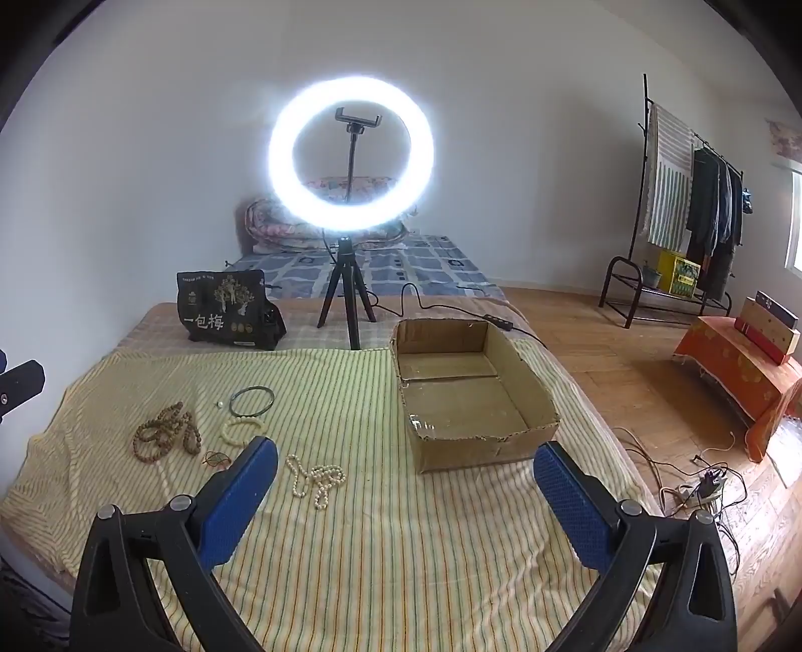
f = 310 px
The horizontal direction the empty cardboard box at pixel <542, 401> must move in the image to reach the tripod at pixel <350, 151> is left.
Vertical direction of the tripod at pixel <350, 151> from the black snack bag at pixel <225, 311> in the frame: up
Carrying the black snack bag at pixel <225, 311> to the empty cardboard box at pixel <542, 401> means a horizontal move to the right in the frame.
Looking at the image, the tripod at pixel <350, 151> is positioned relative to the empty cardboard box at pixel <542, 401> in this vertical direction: up.
